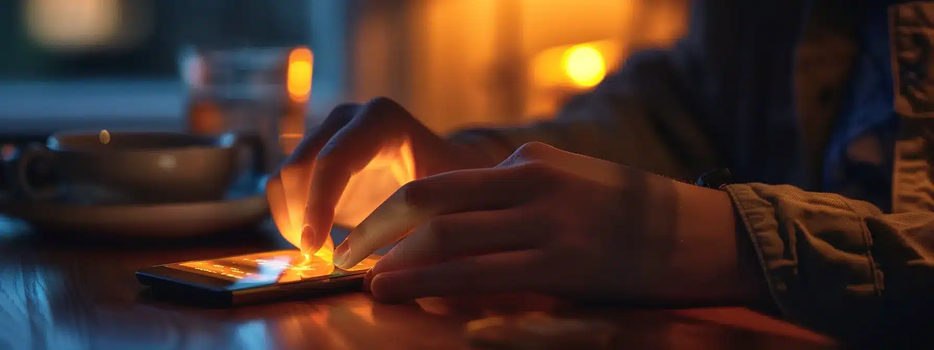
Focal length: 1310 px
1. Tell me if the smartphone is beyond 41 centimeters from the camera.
Yes
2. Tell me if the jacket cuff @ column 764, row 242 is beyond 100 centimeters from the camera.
No
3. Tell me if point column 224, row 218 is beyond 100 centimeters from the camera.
No
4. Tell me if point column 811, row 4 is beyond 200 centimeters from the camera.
No
